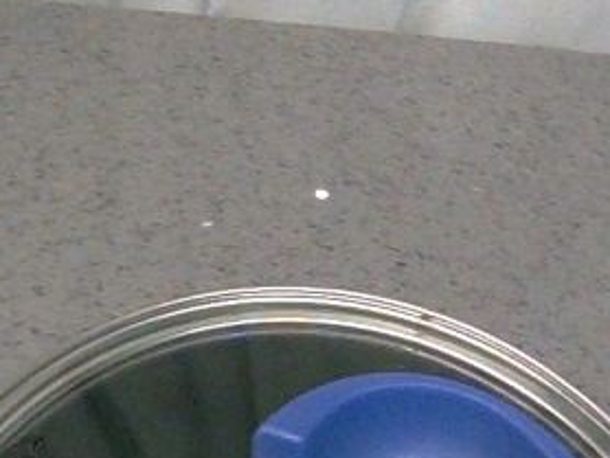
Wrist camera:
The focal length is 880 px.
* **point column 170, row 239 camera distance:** 33.0 cm
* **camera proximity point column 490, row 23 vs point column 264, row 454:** point column 264, row 454
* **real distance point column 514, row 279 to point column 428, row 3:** 17.3 cm
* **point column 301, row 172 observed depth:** 37.4 cm
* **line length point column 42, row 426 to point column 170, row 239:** 16.5 cm
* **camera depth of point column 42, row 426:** 16.8 cm
